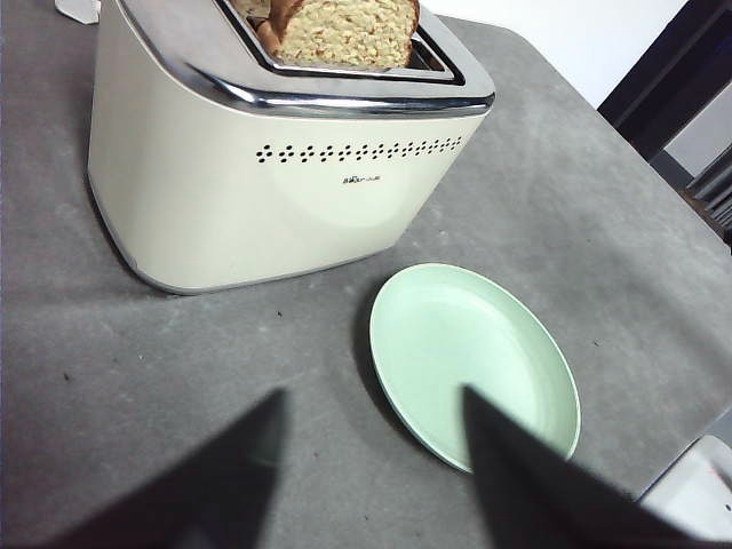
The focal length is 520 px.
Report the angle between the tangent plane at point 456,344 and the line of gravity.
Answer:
Roughly 87 deg.
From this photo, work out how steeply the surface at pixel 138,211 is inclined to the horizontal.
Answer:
Roughly 90 deg.
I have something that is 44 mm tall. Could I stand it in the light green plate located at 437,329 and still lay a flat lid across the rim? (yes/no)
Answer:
No.
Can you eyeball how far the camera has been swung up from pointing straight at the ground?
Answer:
Roughly 47 deg.
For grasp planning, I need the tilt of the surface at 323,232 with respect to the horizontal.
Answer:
Roughly 89 deg.
